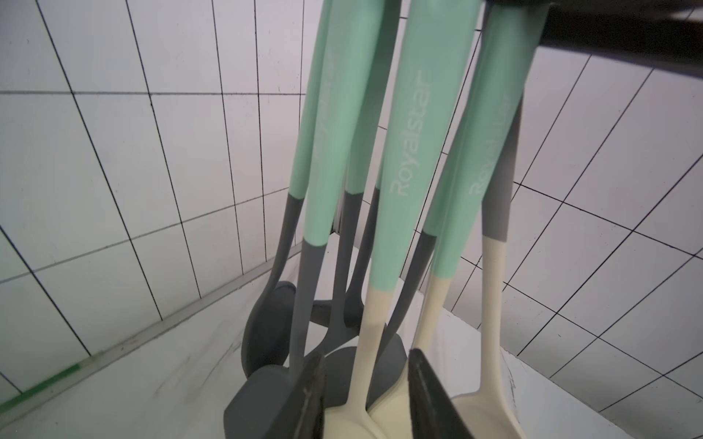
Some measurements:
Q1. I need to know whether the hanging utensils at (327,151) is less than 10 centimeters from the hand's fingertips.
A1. Yes

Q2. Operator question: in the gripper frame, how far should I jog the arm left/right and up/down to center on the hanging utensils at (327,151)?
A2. Left: 1.2 centimeters / up: 7.0 centimeters

